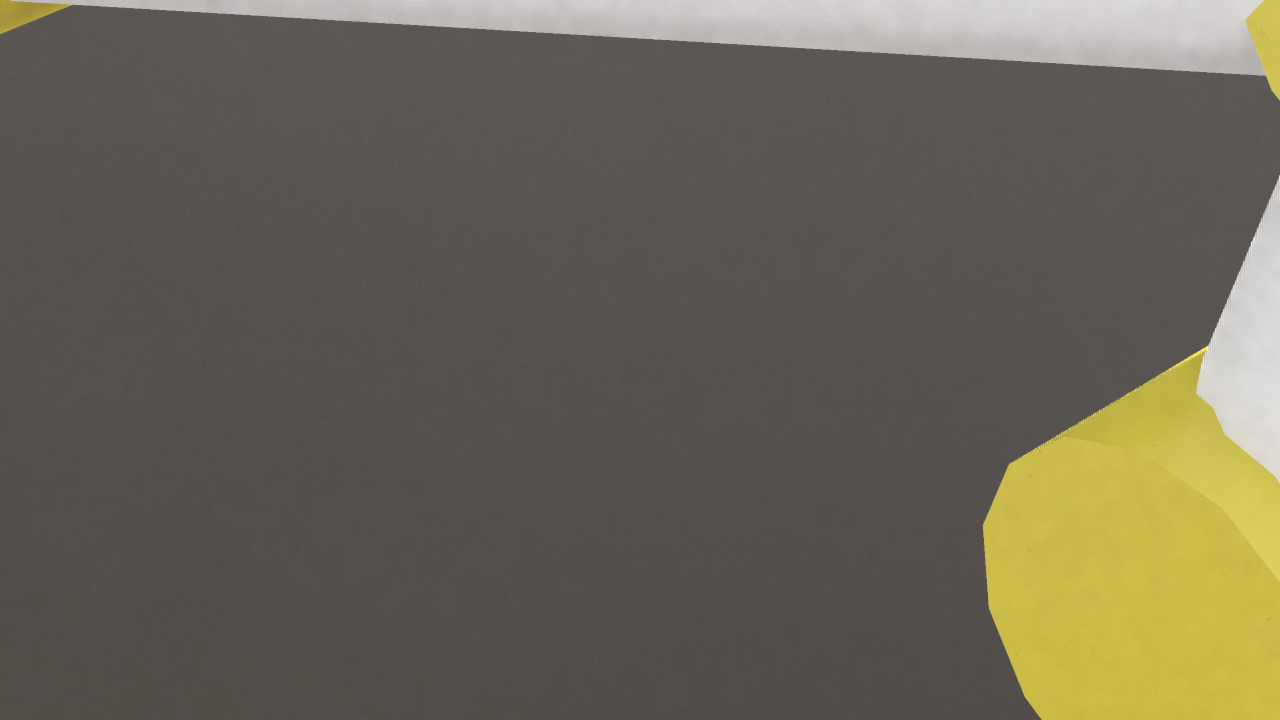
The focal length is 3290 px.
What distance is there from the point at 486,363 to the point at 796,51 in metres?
0.144

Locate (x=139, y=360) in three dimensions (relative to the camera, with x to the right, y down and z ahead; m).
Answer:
(-0.143, 0.000, 0.938)

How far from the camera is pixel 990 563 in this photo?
0.468 m

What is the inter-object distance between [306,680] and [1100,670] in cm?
57.2

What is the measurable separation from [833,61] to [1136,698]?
37.7 cm

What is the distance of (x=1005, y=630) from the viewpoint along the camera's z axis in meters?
0.472

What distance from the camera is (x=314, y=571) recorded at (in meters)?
0.973

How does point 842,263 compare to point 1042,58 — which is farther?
point 842,263

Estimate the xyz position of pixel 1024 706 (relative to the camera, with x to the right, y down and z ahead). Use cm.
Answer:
(10.8, 9.8, 92.9)

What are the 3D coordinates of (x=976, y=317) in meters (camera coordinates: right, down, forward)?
(0.087, -0.011, 0.849)

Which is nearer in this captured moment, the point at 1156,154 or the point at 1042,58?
the point at 1042,58

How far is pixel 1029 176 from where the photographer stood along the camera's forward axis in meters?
0.817

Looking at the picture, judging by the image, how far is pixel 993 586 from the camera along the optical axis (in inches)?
18.51

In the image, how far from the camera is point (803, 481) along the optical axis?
0.899 meters

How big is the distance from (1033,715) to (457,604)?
171 millimetres

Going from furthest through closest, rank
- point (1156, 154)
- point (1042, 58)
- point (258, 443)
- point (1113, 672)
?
point (258, 443) > point (1156, 154) > point (1113, 672) > point (1042, 58)

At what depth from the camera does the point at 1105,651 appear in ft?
1.496

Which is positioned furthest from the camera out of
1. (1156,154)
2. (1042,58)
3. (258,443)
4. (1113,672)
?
(258,443)

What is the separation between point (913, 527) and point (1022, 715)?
0.236ft

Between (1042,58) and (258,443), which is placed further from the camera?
(258,443)

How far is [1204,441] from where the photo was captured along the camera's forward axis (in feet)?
1.424

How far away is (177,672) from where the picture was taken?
1.017 metres

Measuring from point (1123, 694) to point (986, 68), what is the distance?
364mm
